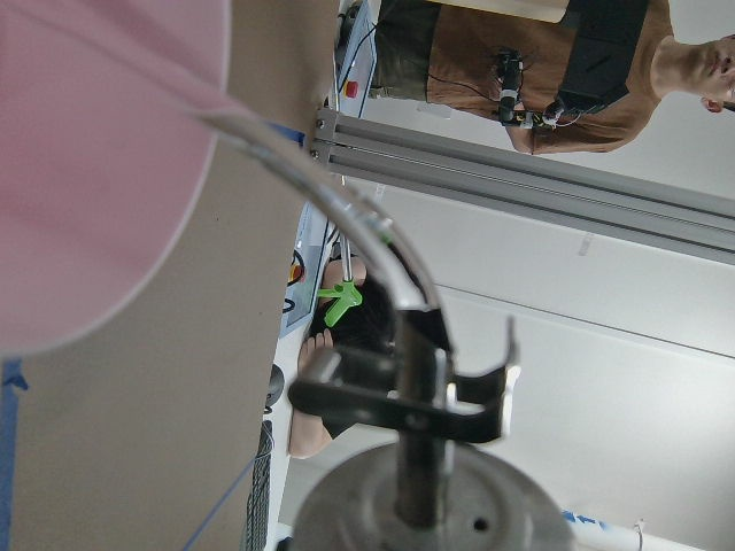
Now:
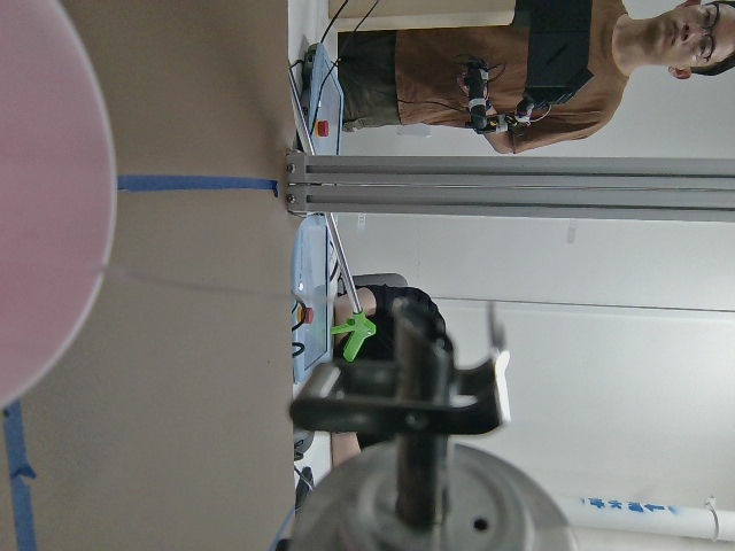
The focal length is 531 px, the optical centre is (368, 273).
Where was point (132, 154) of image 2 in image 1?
hidden
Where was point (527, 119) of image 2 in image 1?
[554, 123]
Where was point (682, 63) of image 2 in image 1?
[716, 96]
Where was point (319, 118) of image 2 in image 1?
[350, 78]
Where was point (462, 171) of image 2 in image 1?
[491, 163]
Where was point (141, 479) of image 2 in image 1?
[124, 407]
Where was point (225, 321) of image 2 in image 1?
[229, 266]
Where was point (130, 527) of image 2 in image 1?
[104, 452]
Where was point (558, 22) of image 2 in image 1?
[607, 31]
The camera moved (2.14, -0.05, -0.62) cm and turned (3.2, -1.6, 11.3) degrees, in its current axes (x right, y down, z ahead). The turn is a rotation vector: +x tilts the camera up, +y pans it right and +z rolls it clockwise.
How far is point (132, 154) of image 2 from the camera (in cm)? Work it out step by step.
In image 1: hidden, so can't triangulate
Estimated depth ≈ 31.8 cm
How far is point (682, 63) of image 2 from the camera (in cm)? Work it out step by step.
In image 1: (716, 96)
Lens distortion: small
With the camera's turn undone = (716, 96) rotated by (-3.2, 1.6, -11.3) degrees = (691, 60)
Parallax in x = 691 - 682 = 9 px, too small to triangulate
Estimated depth ≈ 141.3 cm
